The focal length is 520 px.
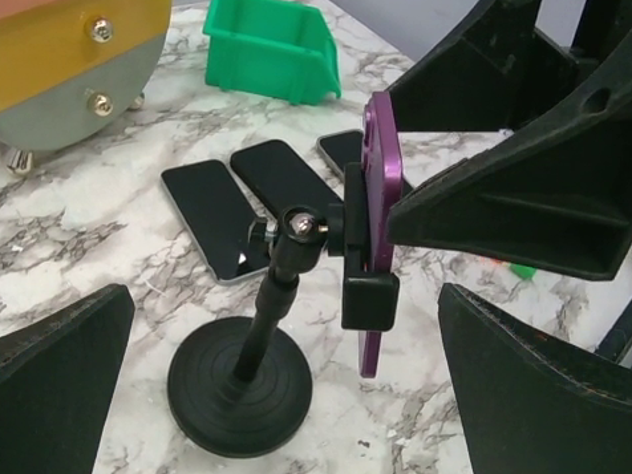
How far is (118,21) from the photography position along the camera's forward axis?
1.502 ft

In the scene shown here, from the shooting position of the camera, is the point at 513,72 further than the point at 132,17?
No

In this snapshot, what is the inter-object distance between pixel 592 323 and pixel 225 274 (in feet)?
1.288

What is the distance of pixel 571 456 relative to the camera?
0.077 metres

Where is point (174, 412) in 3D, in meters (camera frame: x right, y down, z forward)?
(-0.101, 0.125, 0.371)

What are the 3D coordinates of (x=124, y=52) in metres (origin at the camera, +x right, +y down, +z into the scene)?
(-0.183, -0.176, 0.490)

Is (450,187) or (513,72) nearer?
(450,187)

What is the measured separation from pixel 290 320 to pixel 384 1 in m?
0.632

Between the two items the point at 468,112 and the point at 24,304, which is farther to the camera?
the point at 24,304

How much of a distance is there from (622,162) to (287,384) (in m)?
0.300

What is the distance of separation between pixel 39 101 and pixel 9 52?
0.058 meters

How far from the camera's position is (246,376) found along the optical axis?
0.385m

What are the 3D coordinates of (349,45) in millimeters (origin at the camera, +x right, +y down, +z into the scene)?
(53, -301, 814)

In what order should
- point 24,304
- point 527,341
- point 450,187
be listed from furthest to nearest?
point 24,304 > point 450,187 > point 527,341

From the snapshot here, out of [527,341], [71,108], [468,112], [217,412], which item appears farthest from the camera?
[71,108]

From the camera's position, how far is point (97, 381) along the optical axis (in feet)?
0.412

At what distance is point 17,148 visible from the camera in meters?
0.447

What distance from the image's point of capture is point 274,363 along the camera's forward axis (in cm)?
41.1

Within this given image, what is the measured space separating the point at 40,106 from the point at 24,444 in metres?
0.416

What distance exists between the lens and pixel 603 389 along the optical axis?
0.244 feet

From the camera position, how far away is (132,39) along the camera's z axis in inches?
19.22

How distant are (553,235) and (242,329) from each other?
286 mm

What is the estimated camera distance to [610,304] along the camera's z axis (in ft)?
1.915
